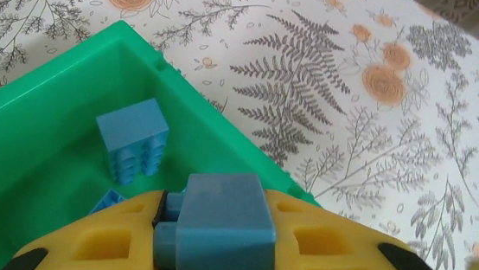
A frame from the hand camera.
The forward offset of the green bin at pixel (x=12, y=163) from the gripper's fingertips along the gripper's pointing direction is 7 cm.
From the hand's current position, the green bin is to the left.
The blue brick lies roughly 3 cm from the fingertips.
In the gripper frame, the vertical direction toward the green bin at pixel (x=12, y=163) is down.
